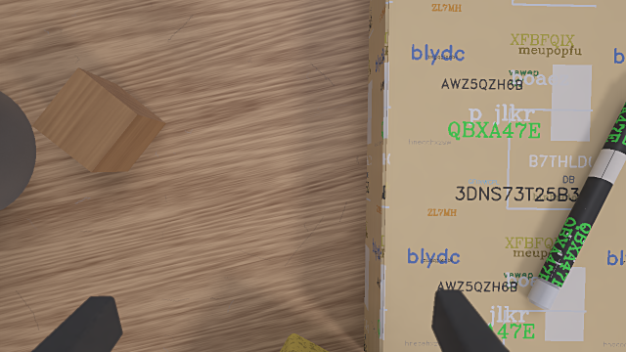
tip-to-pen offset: right: 10 cm, then up: 0 cm, then forward: 4 cm
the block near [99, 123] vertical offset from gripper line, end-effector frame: up: 3 cm
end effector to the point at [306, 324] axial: 7 cm
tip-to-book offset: right: 7 cm, then up: 2 cm, then forward: 5 cm
